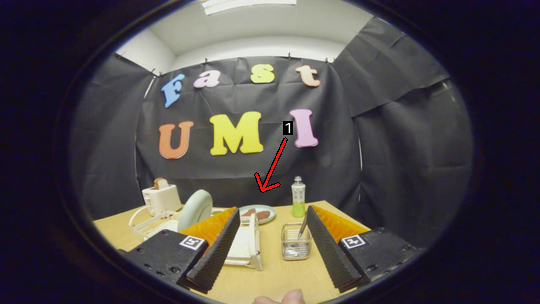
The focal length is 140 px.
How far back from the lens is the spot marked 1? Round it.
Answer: Maybe 84 centimetres.
